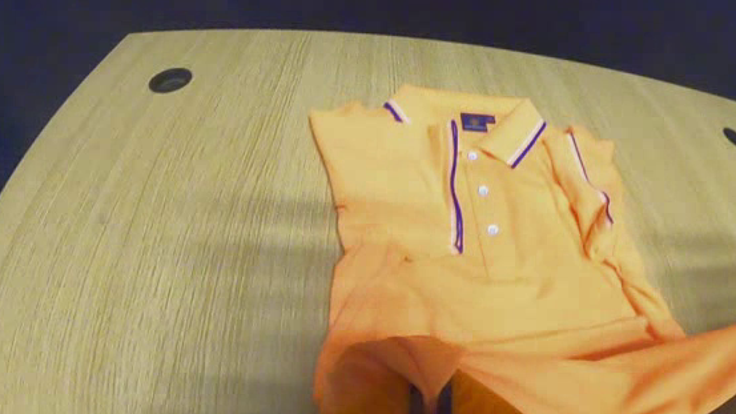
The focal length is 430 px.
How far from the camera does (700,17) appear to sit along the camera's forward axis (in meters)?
0.434

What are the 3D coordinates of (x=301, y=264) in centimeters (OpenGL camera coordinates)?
(-5.1, -4.9, -32.0)

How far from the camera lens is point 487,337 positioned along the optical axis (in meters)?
0.281

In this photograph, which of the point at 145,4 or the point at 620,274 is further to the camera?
the point at 145,4

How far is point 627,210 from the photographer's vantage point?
0.376m

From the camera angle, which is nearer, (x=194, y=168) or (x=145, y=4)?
(x=194, y=168)

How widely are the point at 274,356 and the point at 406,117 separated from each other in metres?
0.300

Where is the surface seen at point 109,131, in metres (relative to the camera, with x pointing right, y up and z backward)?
(-0.297, 0.094, -0.414)

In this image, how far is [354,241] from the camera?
0.327 metres

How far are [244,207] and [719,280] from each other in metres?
0.464

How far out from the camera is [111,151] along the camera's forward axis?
0.393m

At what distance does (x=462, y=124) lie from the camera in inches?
17.84

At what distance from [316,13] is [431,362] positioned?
0.572 meters

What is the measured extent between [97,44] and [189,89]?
26.4 cm

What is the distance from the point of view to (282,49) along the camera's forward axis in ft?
1.804

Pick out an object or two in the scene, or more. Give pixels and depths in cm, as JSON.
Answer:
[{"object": "shirt", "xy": [483, 244], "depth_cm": 33.8}, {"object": "table", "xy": [139, 272], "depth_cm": 30.1}]

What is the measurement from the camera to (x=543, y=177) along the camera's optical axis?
0.395 meters

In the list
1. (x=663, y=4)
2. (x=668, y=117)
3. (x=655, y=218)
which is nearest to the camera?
(x=655, y=218)
